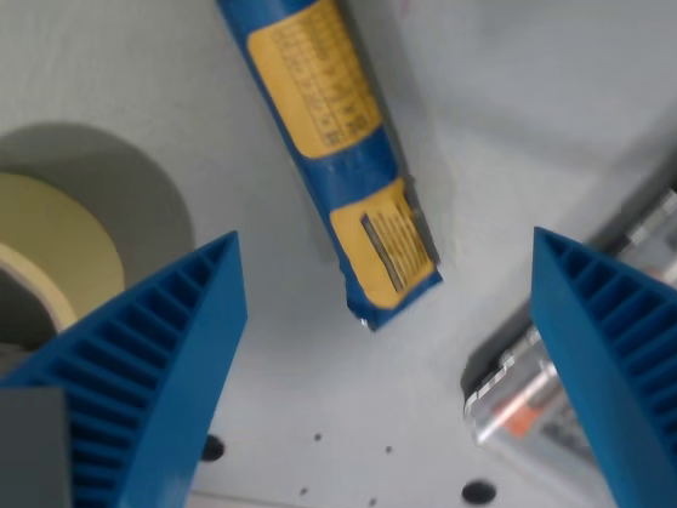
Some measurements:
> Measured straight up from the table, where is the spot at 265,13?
3 centimeters
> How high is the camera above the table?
28 centimeters
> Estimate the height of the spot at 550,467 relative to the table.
2 centimeters
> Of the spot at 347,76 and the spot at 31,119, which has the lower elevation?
the spot at 31,119
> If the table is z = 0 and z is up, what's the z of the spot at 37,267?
5 centimeters
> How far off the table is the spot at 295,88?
3 centimeters
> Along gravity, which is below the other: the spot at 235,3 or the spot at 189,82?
the spot at 189,82
